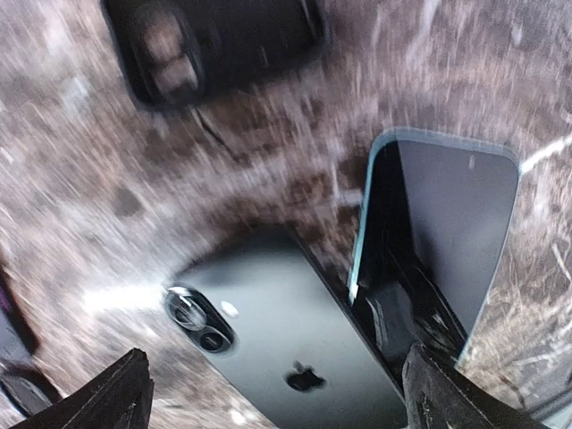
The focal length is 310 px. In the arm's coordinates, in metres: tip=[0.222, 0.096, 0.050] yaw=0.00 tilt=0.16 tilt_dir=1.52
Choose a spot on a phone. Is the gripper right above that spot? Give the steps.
Phone: at (256, 307)
Going straight down, the gripper lands at: (278, 317)
Gap right in the image ≈ -0.009 m
Gap up in the image ≈ 0.005 m
Image right, in the arm's axes = (cos(yaw), sin(yaw)) = (cos(0.00), sin(0.00)) = (1.000, 0.000)
Image up, in the arm's axes = (-sin(yaw), cos(yaw)) = (0.000, 1.000)
Move = gap right × image right + gap up × image up = -0.009 × (1.000, 0.000) + 0.005 × (0.000, 1.000) = (-0.009, 0.005) m
New position = tip + move = (0.222, 0.096) + (-0.009, 0.005) = (0.213, 0.101) m
Length of the move = √((-0.009)² + 0.005²) = 0.010 m
Lined up (within 0.02 m)? 0.010 < 0.02, so yes
